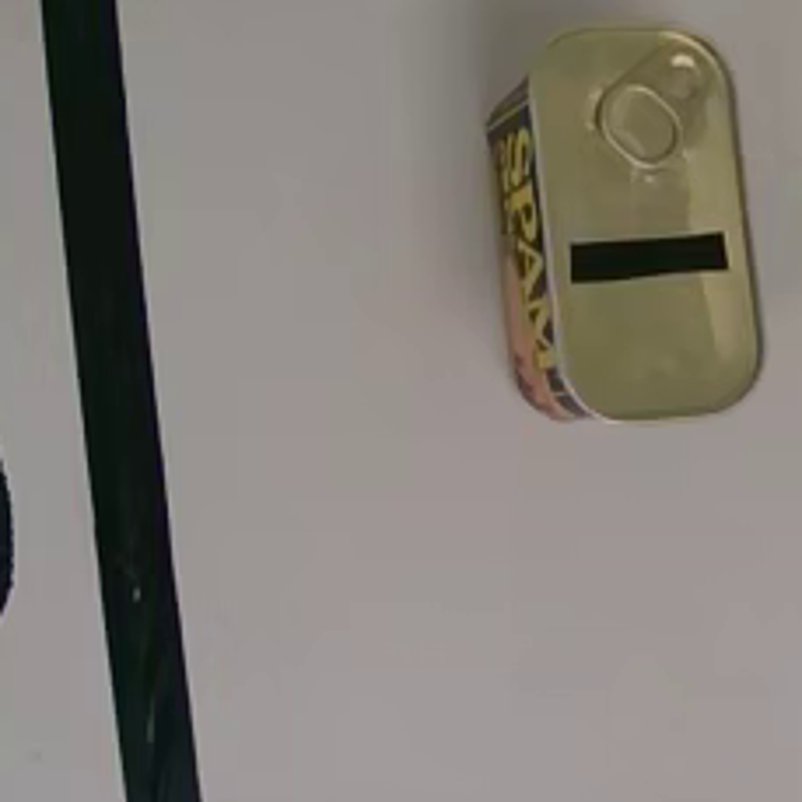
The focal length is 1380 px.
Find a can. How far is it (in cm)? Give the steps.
Pixel: (632, 320)
Edge pixels: (605, 31), (640, 418)
Size in pixels = √((640 - 605)² + (418 - 31)²) = 389 px
Real size ≈ 9.8 cm
Distance = focal length × real size / size in pixels = 1380 × 9.8 / 389 = 34.8 cm
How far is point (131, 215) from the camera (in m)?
0.35
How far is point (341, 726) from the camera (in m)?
0.36
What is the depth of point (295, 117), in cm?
36.6
